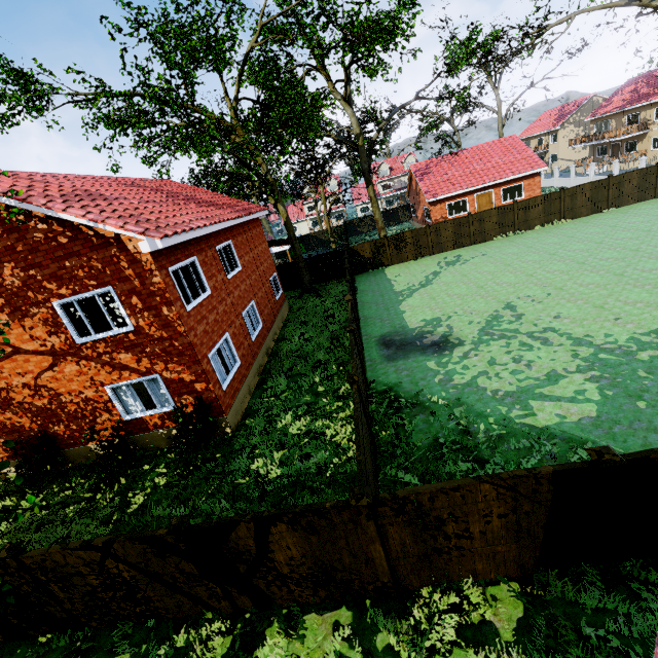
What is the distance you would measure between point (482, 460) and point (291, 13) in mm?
32316

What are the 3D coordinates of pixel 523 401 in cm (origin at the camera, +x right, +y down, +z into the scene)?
(547, 203, 923)

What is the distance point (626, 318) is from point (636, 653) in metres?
10.6

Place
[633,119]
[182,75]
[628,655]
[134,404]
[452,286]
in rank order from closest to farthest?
[628,655], [134,404], [182,75], [452,286], [633,119]

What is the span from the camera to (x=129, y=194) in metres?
12.4

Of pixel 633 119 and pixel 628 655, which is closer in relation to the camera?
pixel 628 655

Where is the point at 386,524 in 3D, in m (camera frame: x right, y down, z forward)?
(0.89, 3.06, 5.15)

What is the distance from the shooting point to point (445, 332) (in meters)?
14.1

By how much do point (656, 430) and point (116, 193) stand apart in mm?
17246

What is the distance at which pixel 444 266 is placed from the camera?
22766mm

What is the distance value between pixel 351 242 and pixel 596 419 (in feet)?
124

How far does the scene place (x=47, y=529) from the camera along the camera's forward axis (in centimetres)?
941

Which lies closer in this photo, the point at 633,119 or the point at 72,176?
the point at 72,176

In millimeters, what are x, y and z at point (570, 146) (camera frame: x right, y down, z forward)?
(34854, -26382, 47562)

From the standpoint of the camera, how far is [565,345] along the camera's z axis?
11.0 metres

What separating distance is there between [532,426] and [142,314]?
36.8 ft

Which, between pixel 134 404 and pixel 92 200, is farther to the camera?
pixel 134 404

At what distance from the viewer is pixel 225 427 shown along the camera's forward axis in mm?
11336

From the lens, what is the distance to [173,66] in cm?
1201

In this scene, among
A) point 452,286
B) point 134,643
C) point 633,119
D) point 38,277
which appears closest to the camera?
point 134,643

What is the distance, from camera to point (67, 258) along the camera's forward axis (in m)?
9.21

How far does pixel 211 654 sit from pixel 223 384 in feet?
23.6

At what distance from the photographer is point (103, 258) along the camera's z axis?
9180 millimetres
